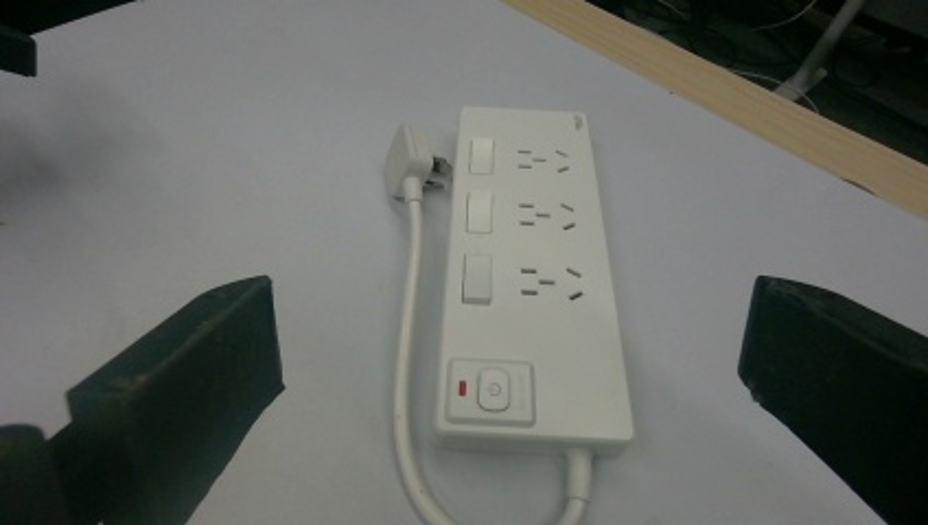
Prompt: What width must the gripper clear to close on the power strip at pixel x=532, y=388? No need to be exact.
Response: Probably around 8 cm.

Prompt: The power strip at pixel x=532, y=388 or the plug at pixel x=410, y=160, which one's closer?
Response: It's the power strip.

